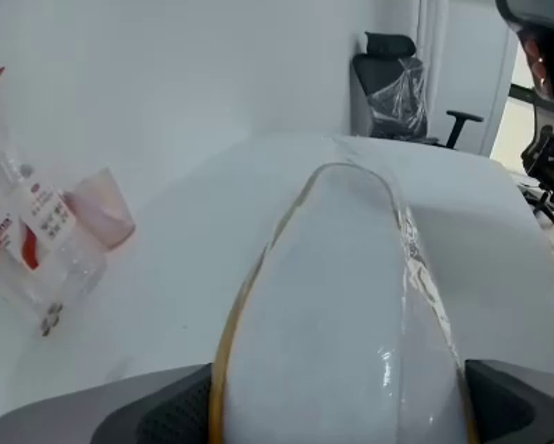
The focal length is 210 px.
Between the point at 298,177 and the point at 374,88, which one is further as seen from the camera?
the point at 374,88

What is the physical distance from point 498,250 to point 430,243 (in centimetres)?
7.8

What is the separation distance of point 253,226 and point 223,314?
0.111 meters

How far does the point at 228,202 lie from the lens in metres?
0.312

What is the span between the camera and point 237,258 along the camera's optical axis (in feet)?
0.710

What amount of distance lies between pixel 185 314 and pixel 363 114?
4.772ft

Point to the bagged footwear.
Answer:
(332, 397)

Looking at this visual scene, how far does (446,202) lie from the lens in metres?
0.207

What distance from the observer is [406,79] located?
1125mm

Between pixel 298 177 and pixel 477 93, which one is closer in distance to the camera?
pixel 298 177

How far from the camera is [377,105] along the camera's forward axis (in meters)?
1.139

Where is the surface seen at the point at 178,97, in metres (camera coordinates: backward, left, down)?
(-0.394, 0.196, -0.237)

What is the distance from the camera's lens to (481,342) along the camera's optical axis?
82mm

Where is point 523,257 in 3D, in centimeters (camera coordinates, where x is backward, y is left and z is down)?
(-11.5, -24.0, 2.3)

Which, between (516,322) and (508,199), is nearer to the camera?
(516,322)

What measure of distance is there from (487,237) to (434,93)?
179.2cm

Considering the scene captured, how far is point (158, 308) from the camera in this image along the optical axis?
192mm

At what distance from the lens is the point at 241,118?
1.797ft
